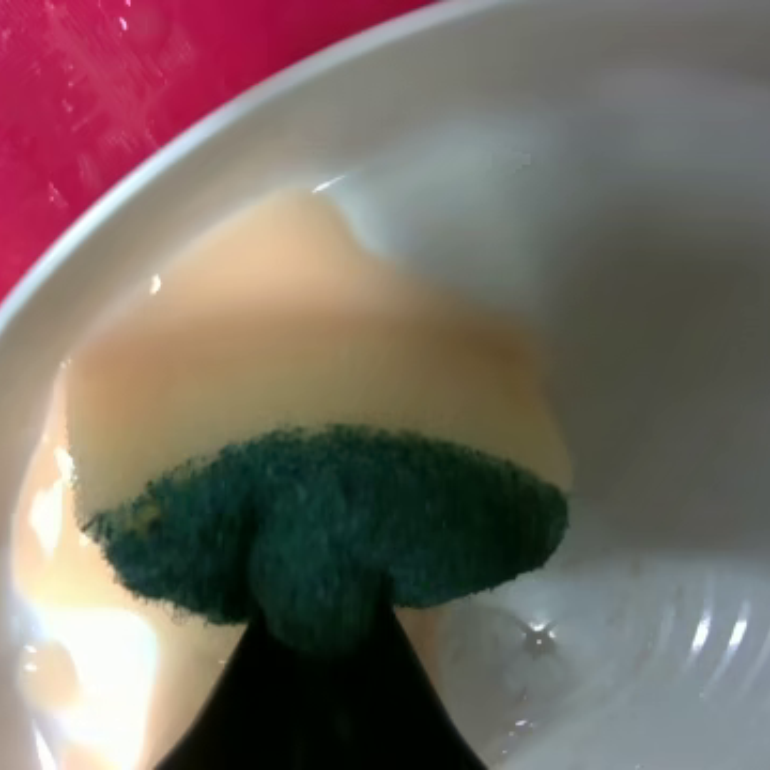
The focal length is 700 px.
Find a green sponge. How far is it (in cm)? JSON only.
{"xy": [339, 516], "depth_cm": 7.9}
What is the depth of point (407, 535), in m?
0.082
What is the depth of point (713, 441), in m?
0.102
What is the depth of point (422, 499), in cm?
8.2
